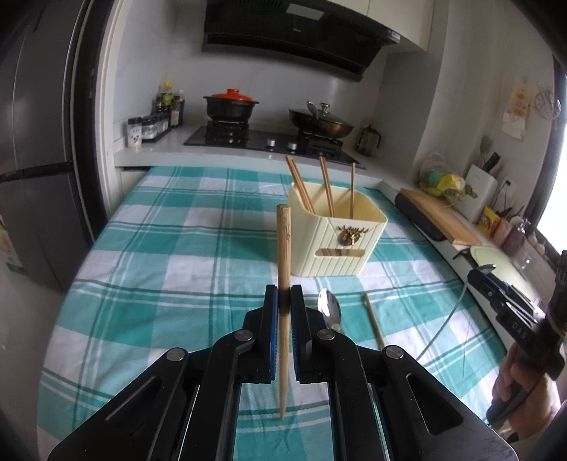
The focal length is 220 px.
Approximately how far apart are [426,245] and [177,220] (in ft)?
2.253

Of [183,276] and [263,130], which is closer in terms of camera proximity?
[183,276]

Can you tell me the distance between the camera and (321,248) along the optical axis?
1.155 feet

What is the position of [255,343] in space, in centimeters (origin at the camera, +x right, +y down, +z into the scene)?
(-1.0, 4.1, 7.1)

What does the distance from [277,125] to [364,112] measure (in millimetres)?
566

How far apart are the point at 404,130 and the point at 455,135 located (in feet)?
0.952

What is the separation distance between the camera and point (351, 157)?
3.302 feet

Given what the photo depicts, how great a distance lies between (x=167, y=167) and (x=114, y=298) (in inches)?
20.26

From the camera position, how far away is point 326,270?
38.6 centimetres

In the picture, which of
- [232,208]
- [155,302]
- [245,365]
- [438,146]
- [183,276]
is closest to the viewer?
[245,365]

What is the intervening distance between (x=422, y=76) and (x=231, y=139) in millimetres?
1015

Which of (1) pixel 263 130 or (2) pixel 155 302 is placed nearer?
(2) pixel 155 302

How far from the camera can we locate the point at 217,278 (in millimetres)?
341

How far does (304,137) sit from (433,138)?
66.1 cm

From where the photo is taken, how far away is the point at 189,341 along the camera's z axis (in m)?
0.241

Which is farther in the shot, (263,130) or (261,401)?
(263,130)

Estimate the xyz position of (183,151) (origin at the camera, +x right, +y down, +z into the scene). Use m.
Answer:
(-0.331, -0.263, 0.648)

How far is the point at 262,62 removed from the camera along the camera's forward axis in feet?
3.104

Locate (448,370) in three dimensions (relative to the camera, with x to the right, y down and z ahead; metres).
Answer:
(0.289, 0.241, 0.244)

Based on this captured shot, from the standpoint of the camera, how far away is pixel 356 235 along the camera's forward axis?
0.345 m

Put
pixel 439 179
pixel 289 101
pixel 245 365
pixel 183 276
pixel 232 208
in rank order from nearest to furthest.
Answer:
1. pixel 245 365
2. pixel 183 276
3. pixel 232 208
4. pixel 439 179
5. pixel 289 101

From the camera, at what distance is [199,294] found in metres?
0.307

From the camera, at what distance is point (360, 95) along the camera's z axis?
113.2 cm
